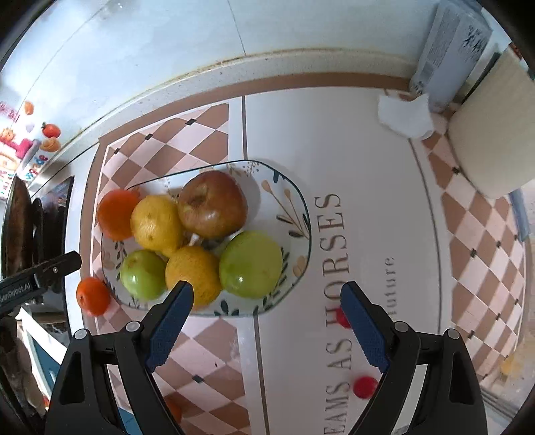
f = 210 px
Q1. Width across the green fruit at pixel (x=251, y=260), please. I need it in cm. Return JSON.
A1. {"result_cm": 5.1}

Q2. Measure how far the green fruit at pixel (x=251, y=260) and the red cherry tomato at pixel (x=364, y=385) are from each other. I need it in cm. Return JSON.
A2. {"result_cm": 18.8}

